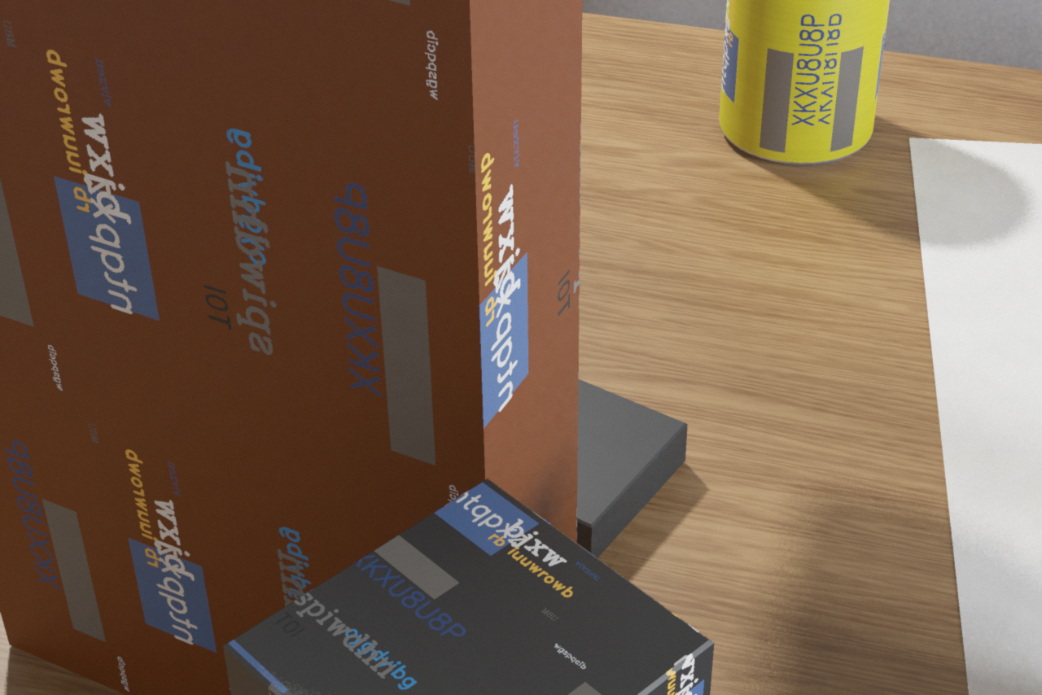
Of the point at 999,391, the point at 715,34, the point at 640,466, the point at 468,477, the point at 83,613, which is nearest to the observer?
the point at 468,477

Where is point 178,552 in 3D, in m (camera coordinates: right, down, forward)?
(-0.102, 0.061, 0.533)

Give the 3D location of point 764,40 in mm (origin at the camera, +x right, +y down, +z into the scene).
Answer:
(110, -139, 810)

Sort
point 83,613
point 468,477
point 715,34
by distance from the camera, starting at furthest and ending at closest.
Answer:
point 715,34
point 83,613
point 468,477

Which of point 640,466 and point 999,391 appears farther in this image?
point 999,391

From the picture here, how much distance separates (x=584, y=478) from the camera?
64.9 centimetres

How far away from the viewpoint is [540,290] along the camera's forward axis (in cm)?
44.7

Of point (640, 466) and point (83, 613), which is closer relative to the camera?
point (83, 613)

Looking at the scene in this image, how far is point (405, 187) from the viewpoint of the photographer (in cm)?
40.5

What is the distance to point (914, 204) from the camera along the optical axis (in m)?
0.82

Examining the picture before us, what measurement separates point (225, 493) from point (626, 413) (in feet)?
0.70

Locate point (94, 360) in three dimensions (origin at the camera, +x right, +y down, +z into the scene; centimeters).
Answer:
(-11.8, 0.4, 49.8)

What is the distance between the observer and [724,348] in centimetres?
73.9

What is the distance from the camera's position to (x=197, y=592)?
0.54 meters

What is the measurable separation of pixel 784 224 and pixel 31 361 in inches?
15.71

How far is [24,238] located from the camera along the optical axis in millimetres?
482

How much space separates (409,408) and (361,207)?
0.191 feet

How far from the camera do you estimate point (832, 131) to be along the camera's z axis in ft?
2.73

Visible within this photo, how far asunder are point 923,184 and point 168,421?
451mm

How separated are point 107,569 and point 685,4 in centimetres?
71.6

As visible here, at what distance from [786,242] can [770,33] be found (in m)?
0.10

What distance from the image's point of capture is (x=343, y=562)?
1.631 feet

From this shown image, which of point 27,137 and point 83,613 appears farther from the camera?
point 83,613
